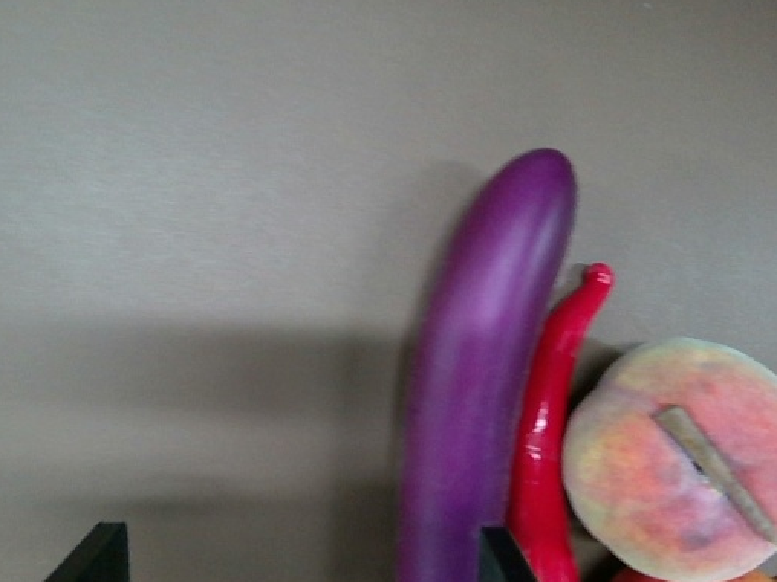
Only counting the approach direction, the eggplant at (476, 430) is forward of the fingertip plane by 0.021 m.
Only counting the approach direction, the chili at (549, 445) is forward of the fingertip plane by 0.051 m.
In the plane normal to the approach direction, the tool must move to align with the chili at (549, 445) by 0.085 m to the right and 0.010 m up.
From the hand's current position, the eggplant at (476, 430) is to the right.
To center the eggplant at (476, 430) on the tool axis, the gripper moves 0.051 m to the right and 0.025 m up.
